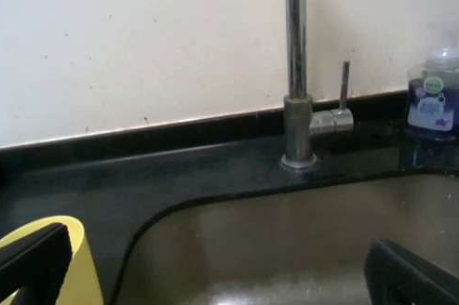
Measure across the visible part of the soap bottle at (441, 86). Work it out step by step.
Actual size ≈ 13.0 cm
Edge pixels: (439, 139), (444, 47)
Apparent size = √((444 − 439)² + (139 − 47)²) = 92 px
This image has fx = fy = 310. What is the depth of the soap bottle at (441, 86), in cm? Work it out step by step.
Distance from the camera = focal length × actual size / apparent size = 310 × 13.0 / 92 = 43.8 cm
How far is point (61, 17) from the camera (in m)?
0.43
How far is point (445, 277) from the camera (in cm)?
7.1
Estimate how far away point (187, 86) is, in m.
0.48
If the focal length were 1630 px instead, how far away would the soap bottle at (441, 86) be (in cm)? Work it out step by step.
Distance from the camera = focal length × actual size / apparent size = 1630 × 13.0 / 92 = 230.3 cm
